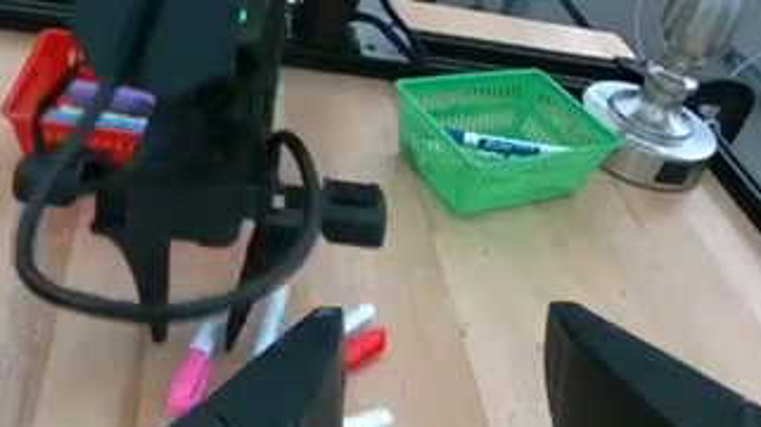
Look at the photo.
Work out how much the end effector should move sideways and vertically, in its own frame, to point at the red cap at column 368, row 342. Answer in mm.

left: 9 mm, then down: 172 mm

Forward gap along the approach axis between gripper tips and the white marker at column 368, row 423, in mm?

236 mm

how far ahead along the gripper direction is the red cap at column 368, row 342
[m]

0.285 m

